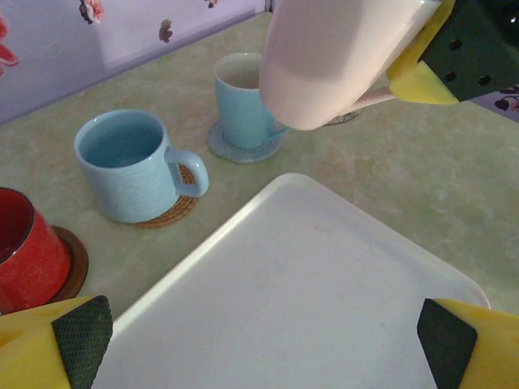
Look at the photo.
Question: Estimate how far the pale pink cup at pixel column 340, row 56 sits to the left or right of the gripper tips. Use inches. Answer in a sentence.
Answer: Seen from the wrist camera, the pale pink cup at pixel column 340, row 56 is offset from the fingertips by 1.6 in right.

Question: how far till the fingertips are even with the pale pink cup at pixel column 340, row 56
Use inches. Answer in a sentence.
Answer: Along where the gripper points, the separation between its tips and the pale pink cup at pixel column 340, row 56 is 4.5 in.

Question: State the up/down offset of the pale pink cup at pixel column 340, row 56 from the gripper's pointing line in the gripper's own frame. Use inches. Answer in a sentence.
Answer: The up/down offset of the pale pink cup at pixel column 340, row 56 from the tool axis, in the end effector's frame, is 2.1 in up.

